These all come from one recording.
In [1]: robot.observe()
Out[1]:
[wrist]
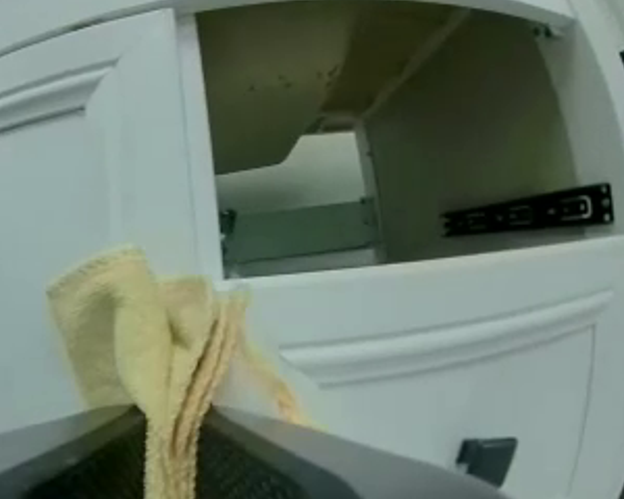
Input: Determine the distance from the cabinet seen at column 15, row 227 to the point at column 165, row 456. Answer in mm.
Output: Just about 132 mm.
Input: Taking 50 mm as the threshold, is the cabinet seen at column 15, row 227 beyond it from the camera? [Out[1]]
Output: Yes.
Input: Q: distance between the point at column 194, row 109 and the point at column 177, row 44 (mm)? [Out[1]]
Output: About 38 mm, straight-line.
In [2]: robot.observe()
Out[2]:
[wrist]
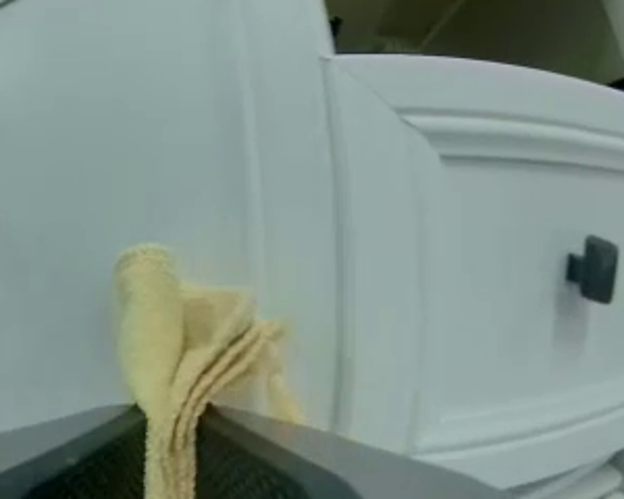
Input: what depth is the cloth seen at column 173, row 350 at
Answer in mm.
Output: 89 mm from the camera.
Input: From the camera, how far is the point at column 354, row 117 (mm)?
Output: About 147 mm.
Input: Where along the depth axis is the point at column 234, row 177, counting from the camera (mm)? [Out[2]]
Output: Its depth is about 141 mm.
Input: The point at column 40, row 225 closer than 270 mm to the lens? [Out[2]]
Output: Yes.
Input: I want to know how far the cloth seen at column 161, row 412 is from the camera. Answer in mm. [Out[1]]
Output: I'd estimate 84 mm.
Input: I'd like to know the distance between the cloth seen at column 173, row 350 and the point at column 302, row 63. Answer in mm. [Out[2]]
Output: Just about 137 mm.
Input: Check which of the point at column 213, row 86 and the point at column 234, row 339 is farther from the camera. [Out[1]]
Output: The point at column 213, row 86 sits farther back.
